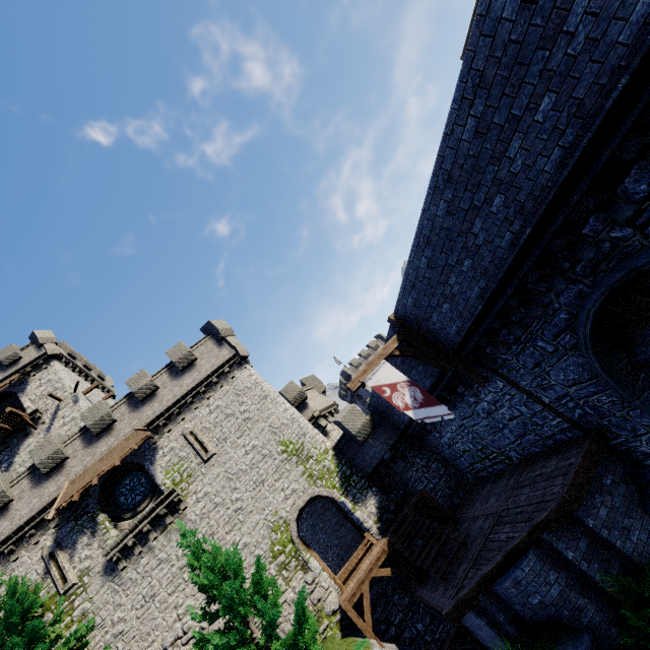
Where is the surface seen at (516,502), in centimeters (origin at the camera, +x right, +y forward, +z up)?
(642, 1091, -595)

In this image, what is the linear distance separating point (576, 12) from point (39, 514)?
27.4 meters

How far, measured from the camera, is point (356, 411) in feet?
63.0

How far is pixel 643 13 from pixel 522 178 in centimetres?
249

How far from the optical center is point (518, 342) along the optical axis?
968 cm

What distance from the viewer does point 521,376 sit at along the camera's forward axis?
34.2ft

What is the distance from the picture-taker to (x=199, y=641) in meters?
8.90

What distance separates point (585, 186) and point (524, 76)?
2184 millimetres

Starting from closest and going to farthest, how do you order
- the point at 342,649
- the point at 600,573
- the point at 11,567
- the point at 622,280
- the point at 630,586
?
the point at 622,280
the point at 630,586
the point at 600,573
the point at 342,649
the point at 11,567

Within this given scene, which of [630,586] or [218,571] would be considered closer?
[630,586]

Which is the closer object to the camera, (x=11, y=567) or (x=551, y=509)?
(x=551, y=509)

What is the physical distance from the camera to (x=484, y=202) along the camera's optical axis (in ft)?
23.9

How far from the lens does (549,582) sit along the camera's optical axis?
8.52 metres

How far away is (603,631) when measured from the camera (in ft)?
26.2

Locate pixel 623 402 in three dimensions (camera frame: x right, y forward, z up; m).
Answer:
(7.79, 8.49, -2.03)

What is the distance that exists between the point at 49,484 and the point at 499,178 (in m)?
25.6

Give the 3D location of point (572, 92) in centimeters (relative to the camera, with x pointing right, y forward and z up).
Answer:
(395, 520, 371)

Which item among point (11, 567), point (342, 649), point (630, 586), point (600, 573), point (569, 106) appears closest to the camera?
point (569, 106)

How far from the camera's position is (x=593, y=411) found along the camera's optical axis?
9320mm

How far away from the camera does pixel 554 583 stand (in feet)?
27.9

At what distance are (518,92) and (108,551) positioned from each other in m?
23.9

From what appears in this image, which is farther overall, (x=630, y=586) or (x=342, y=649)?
(x=342, y=649)

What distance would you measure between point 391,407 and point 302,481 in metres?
6.77
